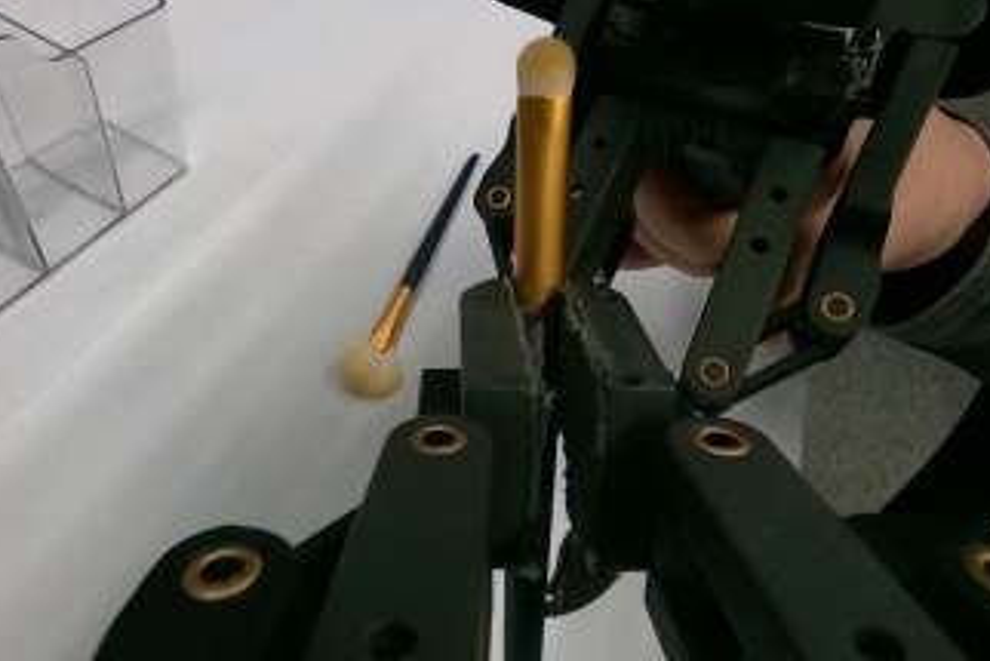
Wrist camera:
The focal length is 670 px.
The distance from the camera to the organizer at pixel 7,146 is 8.9 in.
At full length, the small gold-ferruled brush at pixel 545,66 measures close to 1.5 in.
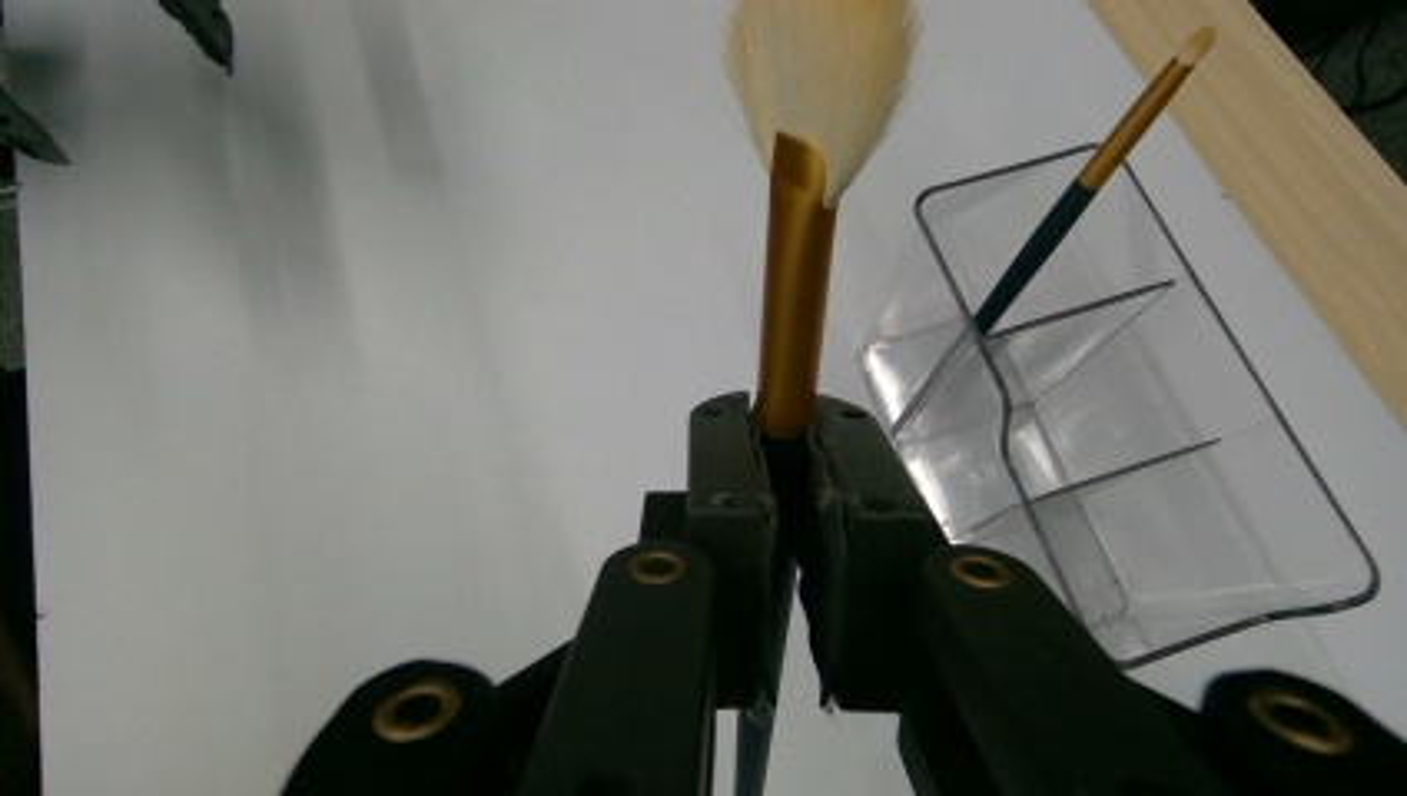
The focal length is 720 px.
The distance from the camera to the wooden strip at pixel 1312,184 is 13.6 in.
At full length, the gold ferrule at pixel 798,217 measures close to 1.6 in.
